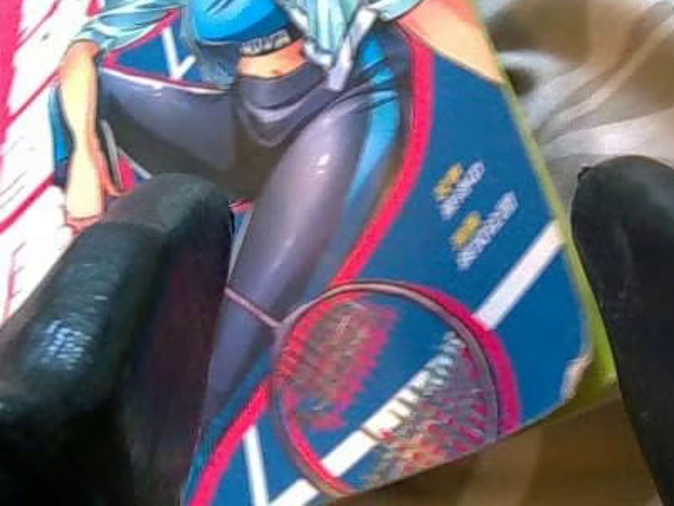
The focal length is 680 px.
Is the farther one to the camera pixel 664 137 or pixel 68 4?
pixel 68 4

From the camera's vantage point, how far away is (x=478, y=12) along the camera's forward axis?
5.77 inches

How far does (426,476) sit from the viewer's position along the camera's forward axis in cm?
12.5

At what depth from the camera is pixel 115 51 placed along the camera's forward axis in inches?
8.16

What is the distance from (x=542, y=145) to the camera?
13.0cm

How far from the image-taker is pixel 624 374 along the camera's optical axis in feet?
0.273

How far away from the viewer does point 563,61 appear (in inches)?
5.25

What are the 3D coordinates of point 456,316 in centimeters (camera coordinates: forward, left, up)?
(12.6, -2.3, -1.2)

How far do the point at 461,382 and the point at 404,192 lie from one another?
0.042 metres

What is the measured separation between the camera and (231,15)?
18.6 cm

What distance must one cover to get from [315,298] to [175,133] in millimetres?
67

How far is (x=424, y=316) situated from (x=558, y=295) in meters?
0.027

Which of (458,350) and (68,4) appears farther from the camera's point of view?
(68,4)

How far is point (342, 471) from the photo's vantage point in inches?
5.17

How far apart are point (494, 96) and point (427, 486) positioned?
0.262ft

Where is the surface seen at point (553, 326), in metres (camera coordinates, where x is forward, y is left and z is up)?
(0.114, -0.038, -0.013)

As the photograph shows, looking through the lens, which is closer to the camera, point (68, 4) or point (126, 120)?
point (126, 120)
